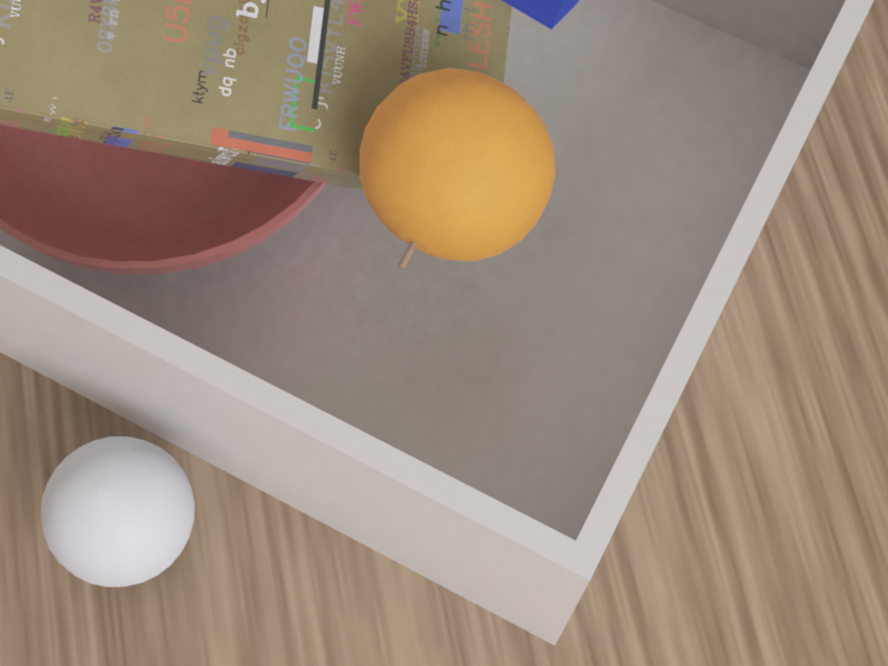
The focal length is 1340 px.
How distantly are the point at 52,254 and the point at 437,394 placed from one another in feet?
0.536

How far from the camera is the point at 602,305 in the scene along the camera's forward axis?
574 millimetres

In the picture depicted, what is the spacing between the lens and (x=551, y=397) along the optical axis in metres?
0.558

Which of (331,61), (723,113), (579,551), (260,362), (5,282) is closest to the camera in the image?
(579,551)

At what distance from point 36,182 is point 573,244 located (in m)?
0.233

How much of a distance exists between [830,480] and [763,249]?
0.106m

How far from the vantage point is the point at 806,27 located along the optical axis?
1.961ft

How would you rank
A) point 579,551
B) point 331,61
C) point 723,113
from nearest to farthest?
point 579,551, point 331,61, point 723,113

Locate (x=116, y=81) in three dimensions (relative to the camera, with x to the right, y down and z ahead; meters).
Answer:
(-0.115, -0.089, 0.473)

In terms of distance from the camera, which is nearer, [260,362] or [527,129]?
[527,129]

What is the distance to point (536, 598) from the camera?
46.7 centimetres

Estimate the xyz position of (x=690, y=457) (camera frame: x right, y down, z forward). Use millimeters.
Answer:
(101, 51, 552)

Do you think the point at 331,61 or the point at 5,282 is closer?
the point at 5,282

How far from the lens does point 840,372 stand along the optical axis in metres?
0.567

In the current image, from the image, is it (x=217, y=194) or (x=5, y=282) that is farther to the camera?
(x=217, y=194)

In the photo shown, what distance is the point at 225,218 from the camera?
581mm

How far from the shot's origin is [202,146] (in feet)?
1.593

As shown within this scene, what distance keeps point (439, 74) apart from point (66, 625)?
0.843 feet

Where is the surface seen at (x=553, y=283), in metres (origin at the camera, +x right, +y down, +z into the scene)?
(0.047, -0.021, 0.578)

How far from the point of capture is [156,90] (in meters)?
0.478

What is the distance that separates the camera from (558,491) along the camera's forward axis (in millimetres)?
543

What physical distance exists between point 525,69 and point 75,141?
205 mm

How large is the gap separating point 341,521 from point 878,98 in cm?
31.6
